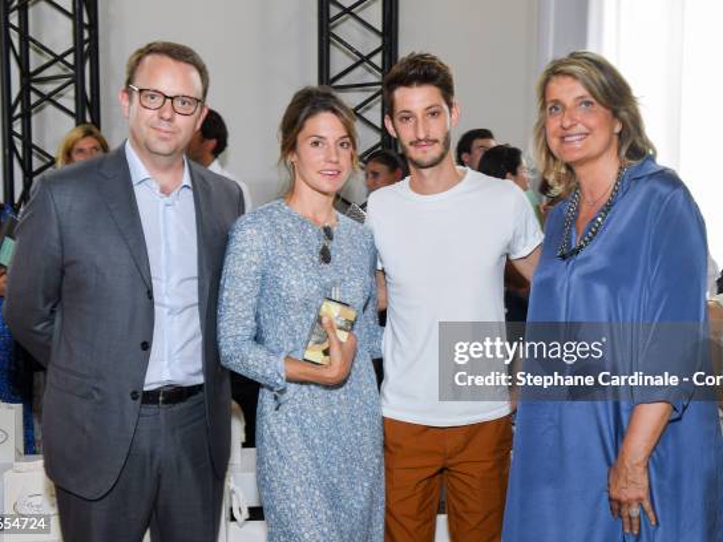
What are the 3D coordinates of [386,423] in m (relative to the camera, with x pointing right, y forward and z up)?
(0.07, 2.67, -0.42)

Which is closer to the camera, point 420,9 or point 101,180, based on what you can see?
point 101,180

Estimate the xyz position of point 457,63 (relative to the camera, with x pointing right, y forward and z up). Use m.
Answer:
(0.79, 7.98, 1.70)

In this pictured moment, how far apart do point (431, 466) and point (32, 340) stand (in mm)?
1089

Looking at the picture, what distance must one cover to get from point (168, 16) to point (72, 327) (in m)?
6.04

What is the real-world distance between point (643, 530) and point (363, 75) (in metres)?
6.20

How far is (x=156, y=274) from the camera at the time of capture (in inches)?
92.8

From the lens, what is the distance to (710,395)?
2157mm

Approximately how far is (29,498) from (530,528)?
77.7 inches

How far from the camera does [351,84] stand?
773 centimetres

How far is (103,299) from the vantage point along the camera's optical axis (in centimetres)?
228

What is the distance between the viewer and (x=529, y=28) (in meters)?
7.95

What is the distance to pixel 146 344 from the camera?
2.30 m

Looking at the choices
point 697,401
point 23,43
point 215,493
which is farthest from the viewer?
point 23,43

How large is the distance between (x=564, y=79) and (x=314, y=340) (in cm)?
85

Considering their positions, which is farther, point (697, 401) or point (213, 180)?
point (213, 180)

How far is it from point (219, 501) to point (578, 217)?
117 centimetres

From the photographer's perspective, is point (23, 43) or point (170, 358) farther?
point (23, 43)

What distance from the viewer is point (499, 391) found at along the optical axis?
8.78 feet

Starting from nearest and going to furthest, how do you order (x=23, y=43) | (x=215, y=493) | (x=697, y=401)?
(x=697, y=401) < (x=215, y=493) < (x=23, y=43)

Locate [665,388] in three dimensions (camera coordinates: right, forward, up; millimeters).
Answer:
(643, 2062, -249)

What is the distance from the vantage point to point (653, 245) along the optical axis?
2093 millimetres

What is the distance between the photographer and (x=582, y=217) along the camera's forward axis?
2.30 metres
